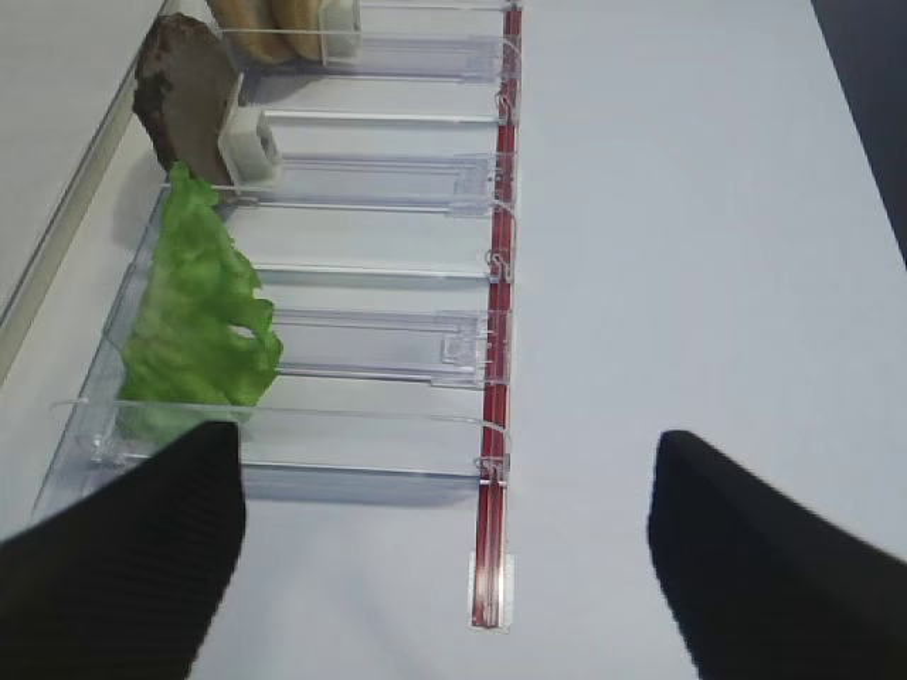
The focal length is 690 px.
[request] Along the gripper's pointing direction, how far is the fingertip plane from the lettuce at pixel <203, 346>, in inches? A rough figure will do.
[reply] The lettuce at pixel <203, 346>: 6 in.
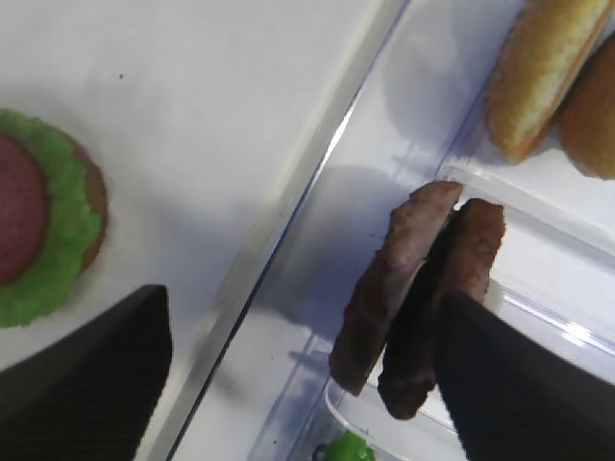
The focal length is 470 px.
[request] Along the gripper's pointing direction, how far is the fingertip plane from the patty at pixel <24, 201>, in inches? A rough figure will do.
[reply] The patty at pixel <24, 201>: 5 in.
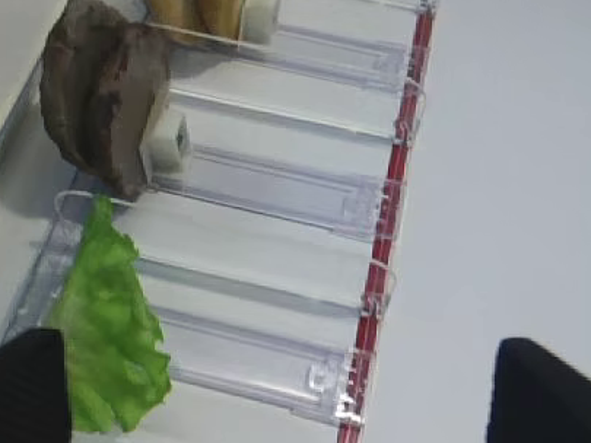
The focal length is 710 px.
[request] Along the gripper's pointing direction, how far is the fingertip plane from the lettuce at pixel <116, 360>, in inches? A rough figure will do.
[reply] The lettuce at pixel <116, 360>: 6 in.
